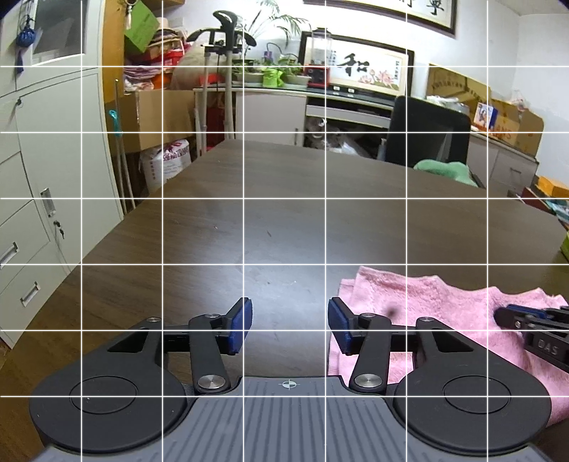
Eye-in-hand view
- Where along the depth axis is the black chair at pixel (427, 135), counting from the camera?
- approx. 115 centimetres
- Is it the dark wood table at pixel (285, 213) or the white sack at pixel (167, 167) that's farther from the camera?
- the white sack
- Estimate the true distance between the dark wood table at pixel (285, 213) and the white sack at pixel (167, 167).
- approx. 133 centimetres
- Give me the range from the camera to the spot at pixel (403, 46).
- approx. 146 centimetres
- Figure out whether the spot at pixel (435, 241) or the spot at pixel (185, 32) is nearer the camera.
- the spot at pixel (435, 241)
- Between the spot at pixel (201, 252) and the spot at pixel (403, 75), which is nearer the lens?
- the spot at pixel (201, 252)
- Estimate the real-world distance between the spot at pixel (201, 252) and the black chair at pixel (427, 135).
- approx. 131 centimetres
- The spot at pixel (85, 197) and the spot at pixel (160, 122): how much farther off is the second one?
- approx. 43 centimetres
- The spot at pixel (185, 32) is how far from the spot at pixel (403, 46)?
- approx. 171 centimetres
